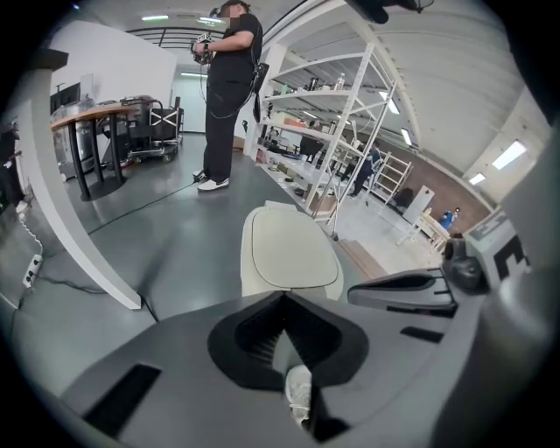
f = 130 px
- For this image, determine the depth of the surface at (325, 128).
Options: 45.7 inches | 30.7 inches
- 45.7 inches
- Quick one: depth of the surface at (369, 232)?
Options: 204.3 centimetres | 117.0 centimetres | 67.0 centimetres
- 204.3 centimetres
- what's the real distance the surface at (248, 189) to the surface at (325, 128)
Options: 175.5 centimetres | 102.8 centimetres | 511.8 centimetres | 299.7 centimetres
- 102.8 centimetres
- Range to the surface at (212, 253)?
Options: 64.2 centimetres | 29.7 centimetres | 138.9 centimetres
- 64.2 centimetres
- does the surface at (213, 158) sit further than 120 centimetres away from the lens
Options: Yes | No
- No
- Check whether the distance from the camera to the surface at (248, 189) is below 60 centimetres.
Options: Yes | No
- No
